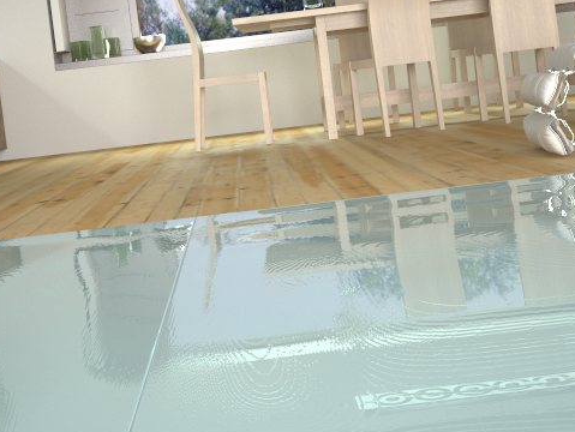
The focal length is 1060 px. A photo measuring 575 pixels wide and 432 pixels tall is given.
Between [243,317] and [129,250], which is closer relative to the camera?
[243,317]

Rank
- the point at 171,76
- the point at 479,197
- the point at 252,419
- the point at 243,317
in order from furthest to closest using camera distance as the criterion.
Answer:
the point at 171,76
the point at 479,197
the point at 243,317
the point at 252,419

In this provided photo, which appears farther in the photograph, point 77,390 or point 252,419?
point 77,390

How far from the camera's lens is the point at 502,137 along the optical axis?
4.95 metres

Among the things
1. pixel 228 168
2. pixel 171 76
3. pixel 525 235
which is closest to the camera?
pixel 525 235

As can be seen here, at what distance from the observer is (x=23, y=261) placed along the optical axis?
109 inches

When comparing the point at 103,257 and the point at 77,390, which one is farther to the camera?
the point at 103,257

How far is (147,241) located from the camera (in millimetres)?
2857

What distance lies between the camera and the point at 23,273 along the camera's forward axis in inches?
101

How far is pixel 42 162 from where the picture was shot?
724 centimetres

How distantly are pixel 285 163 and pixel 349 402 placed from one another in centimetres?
359

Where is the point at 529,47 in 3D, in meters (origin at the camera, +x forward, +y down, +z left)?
(5.83, -0.93, -1.33)

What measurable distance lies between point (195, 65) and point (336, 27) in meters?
0.92

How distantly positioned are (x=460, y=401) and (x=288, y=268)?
997 mm

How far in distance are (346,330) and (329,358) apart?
0.15 metres

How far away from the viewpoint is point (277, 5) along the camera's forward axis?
8.51 m

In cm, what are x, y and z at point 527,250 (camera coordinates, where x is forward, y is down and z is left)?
(214, 7, -48)

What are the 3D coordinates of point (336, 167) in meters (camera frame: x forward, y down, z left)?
(4.39, -0.20, -0.20)

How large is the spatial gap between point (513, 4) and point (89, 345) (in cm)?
457

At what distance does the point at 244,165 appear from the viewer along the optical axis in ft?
16.6

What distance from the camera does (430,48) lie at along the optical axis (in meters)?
5.90

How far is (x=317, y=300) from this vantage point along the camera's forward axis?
6.21 ft

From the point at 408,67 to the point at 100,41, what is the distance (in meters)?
2.86
